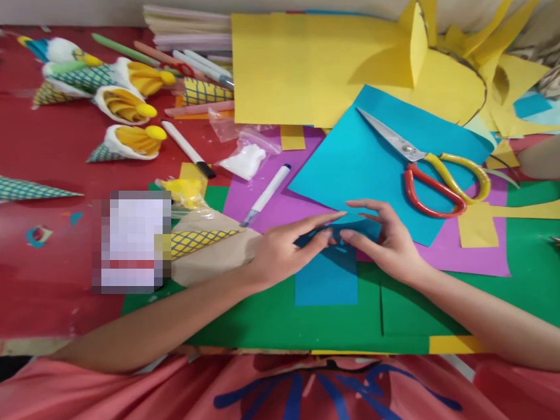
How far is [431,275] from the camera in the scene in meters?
0.18

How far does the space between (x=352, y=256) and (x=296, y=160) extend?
187mm

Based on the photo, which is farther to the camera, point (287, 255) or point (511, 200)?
point (511, 200)

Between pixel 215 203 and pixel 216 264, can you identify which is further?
pixel 215 203

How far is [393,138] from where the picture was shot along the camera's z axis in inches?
10.47

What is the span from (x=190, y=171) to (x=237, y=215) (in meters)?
0.10

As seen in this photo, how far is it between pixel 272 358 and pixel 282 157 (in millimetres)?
338

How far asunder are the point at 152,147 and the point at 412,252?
36.0cm

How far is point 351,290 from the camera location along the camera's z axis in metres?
0.24

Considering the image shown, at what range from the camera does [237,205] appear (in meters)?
0.30

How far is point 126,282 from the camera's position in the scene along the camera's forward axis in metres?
0.28

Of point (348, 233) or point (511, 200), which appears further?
point (511, 200)

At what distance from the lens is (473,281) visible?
0.21m

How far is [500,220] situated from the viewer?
8.87 inches

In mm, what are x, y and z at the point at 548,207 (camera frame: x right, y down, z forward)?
(359, -6, 216)

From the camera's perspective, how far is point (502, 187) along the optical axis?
23.7 cm

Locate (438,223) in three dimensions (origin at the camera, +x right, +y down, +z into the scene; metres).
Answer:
(0.209, 0.022, 0.240)

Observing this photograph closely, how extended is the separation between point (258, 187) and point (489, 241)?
0.32 m

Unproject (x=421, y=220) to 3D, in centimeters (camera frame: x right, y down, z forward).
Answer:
(18.6, 1.7, 24.4)

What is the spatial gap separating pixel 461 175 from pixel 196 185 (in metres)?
0.35

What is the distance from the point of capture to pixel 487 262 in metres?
0.21
